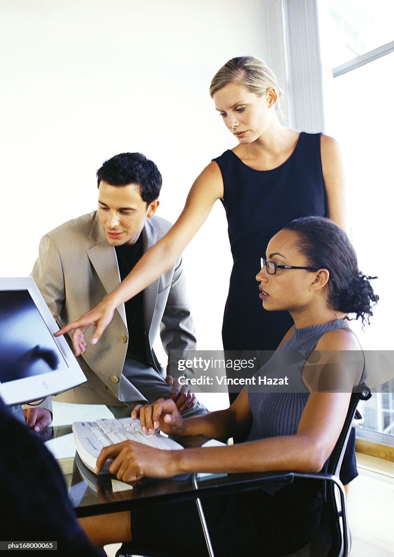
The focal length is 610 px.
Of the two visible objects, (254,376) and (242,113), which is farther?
(242,113)

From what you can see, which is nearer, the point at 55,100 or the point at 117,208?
the point at 117,208

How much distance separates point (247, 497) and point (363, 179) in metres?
3.07

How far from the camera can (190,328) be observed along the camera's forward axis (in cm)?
235

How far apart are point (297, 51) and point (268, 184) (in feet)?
8.68

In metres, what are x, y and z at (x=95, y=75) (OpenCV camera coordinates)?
(-0.67, -1.35, 4.05)

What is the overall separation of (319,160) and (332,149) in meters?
0.06

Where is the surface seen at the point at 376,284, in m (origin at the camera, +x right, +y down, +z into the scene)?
(1.11, 0.04, 3.77)

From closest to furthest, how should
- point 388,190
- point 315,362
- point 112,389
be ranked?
1. point 315,362
2. point 112,389
3. point 388,190

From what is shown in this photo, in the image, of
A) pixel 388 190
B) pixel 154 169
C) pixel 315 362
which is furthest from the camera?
pixel 388 190

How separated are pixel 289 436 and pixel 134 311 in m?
1.20

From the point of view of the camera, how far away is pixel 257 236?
2184 mm

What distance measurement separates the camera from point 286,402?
131cm

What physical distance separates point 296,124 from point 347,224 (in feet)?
8.62

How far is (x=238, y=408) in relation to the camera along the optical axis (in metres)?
1.53

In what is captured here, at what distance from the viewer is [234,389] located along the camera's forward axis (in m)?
2.59

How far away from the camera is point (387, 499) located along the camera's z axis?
9.48 feet

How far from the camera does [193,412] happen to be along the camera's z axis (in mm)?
1629

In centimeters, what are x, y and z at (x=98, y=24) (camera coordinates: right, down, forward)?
(-66, -170, 409)

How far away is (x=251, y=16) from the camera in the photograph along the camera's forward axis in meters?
4.58

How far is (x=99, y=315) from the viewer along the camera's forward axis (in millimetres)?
1675

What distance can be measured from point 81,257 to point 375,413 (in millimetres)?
2452

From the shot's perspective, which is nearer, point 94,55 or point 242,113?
point 242,113
